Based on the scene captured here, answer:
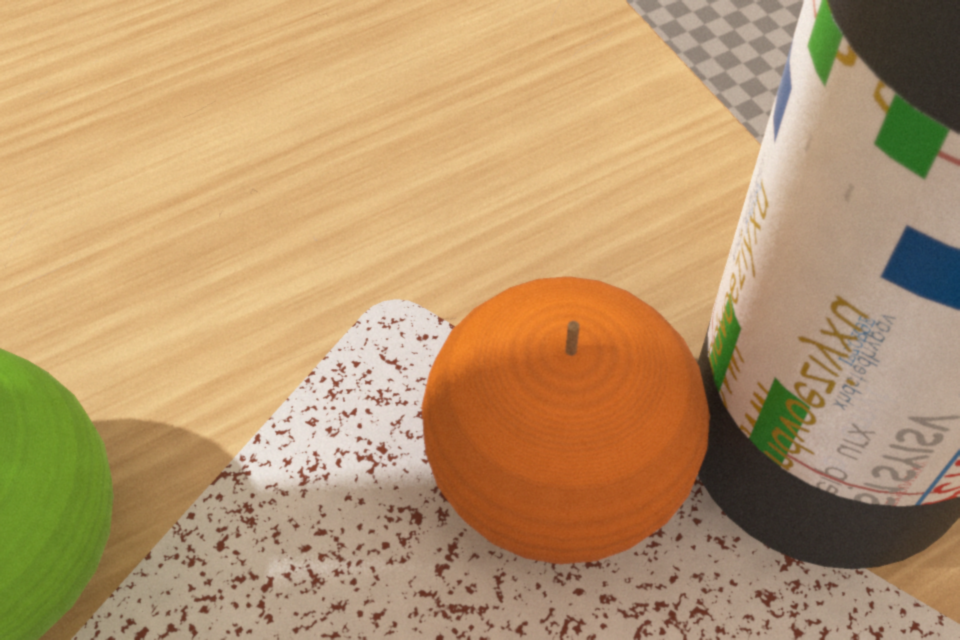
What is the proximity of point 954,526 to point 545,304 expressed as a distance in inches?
4.92

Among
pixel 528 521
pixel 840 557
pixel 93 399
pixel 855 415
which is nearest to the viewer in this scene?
pixel 855 415

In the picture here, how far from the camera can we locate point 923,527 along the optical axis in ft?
0.84

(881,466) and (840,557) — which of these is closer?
(881,466)

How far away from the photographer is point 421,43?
0.38 metres

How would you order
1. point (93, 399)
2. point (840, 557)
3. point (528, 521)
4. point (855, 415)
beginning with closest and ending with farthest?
point (855, 415), point (528, 521), point (840, 557), point (93, 399)

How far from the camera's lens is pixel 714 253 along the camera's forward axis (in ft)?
1.08

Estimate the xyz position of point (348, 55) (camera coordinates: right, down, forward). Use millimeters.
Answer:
(-45, -90, 375)

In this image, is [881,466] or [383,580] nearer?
[881,466]

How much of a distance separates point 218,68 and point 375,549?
0.18 meters

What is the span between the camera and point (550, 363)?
0.773ft

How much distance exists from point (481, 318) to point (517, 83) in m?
0.14

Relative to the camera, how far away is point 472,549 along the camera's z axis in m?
0.28

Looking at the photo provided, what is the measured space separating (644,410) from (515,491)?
0.03m

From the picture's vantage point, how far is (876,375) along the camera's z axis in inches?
7.97

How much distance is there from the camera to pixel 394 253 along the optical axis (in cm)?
33.0

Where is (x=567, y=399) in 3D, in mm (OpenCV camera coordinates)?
(18, 17, 232)

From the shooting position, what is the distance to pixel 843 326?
199mm

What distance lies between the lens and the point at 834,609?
0.883ft

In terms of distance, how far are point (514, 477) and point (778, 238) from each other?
0.244ft

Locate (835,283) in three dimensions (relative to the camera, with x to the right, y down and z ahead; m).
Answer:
(0.062, -0.006, 0.193)

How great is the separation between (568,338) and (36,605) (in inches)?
4.97

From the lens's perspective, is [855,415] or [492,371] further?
[492,371]
